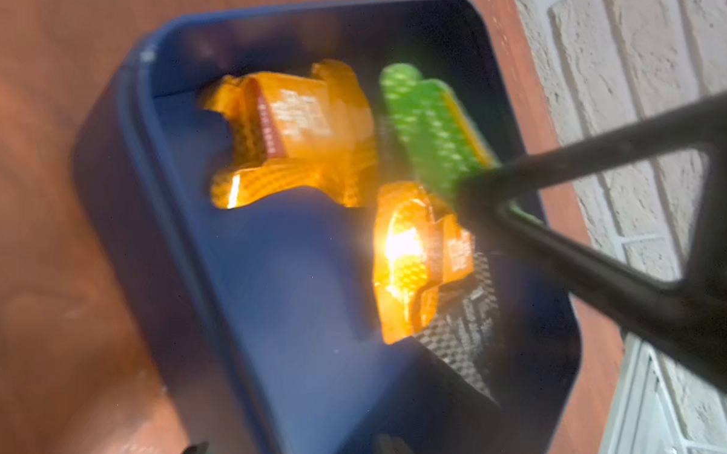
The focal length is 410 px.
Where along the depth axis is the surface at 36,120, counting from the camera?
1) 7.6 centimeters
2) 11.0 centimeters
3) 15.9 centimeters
2)
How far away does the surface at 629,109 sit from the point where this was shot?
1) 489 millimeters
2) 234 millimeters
1)
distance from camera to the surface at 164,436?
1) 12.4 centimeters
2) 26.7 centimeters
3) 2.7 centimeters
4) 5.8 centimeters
1)
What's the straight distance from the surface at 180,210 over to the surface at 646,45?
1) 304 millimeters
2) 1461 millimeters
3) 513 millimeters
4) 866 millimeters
3)
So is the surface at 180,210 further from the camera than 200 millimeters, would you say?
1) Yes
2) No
2)
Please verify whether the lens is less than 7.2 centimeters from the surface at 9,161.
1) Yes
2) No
2)
